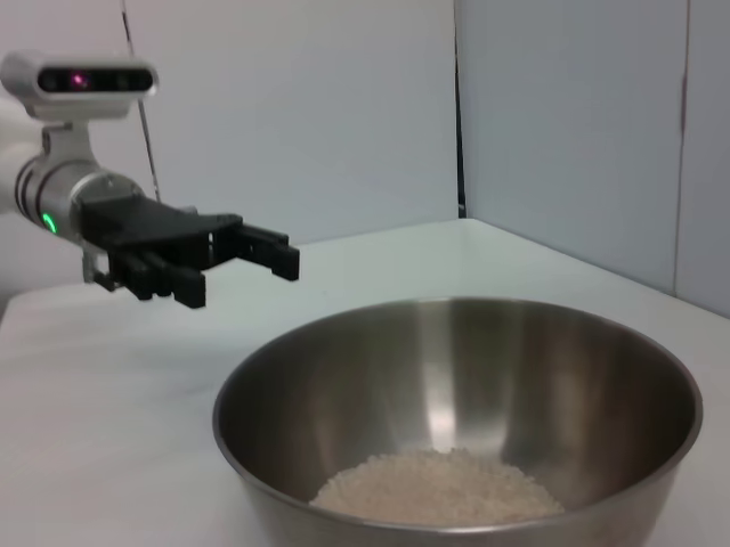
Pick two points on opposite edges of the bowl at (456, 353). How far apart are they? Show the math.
Physical size ≈ 20.6 cm
Edge pixels: (212, 422), (702, 422)
Size in pixels = 702 - 212 = 490 px
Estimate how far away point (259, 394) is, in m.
0.367
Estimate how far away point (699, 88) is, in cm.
57.8
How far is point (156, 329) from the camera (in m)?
0.669
